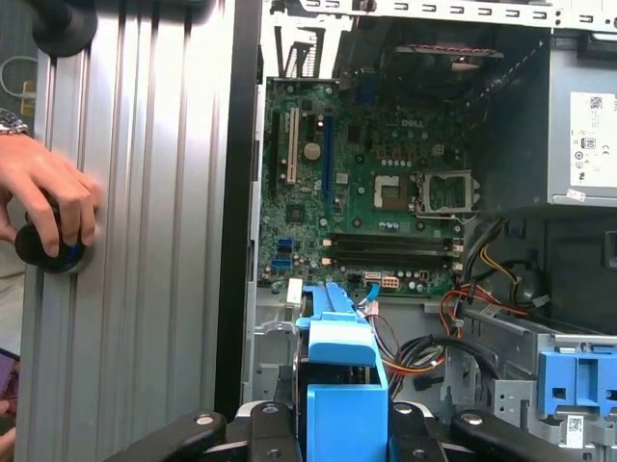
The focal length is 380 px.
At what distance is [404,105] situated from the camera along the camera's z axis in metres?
0.448

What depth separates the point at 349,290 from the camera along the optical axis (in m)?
0.437

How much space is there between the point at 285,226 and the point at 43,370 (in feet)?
1.084

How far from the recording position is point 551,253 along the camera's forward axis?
0.444 meters

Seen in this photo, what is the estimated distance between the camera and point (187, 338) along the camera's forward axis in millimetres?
450

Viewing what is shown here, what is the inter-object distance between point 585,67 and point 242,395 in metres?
0.381

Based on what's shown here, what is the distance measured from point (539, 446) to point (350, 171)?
1.220ft

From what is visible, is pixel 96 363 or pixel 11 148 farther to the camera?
pixel 96 363

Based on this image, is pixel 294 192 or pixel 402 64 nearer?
pixel 402 64

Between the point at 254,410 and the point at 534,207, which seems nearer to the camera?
the point at 254,410

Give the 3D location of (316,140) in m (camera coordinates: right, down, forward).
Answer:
(0.009, -0.111, 0.442)

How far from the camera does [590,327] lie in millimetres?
382

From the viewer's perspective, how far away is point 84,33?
17.82 inches

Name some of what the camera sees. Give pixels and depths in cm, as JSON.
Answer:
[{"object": "knob", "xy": [31, 247], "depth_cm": 39.7}, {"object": "motherboard", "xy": [375, 183], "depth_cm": 44.3}, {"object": "disk", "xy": [336, 385], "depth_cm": 11.0}]

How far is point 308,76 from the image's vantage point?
433mm

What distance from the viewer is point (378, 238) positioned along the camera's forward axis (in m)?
0.436

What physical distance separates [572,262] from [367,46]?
1.031 feet

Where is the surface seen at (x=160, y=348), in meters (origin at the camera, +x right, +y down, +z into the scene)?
(-0.175, 0.134, 0.449)
